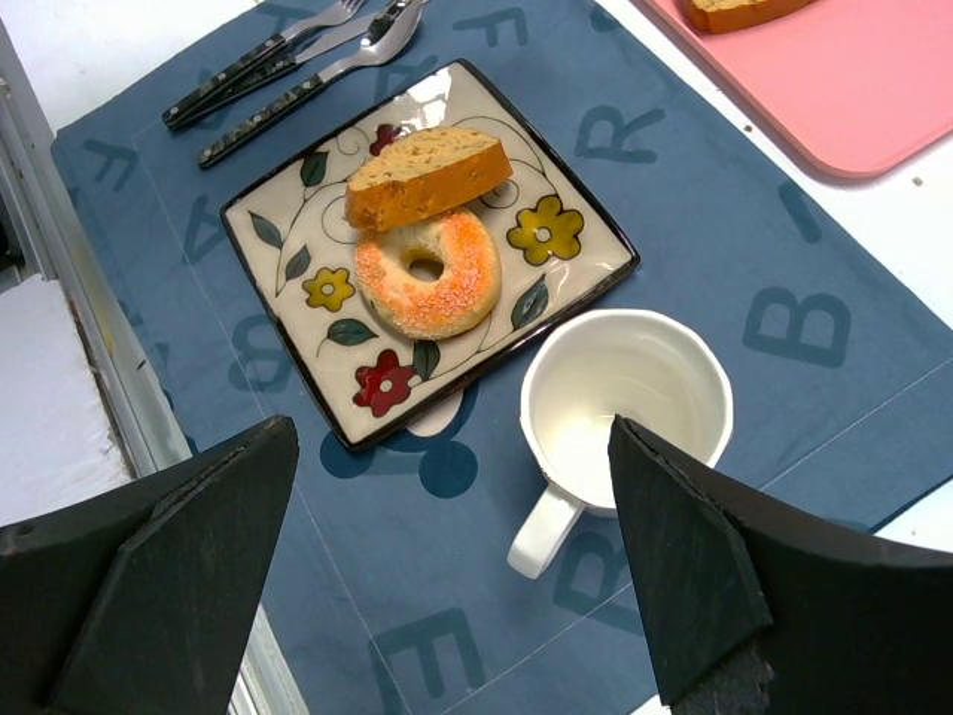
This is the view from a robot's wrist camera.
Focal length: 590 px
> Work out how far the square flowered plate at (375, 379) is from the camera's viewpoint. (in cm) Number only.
35.8
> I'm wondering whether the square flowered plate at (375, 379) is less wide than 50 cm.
Yes
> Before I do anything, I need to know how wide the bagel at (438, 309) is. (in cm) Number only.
8.4
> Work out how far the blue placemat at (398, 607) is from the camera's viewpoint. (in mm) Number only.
324
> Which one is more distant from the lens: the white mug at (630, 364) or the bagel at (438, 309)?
bagel
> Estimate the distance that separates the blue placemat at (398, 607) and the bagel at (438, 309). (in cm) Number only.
16.9
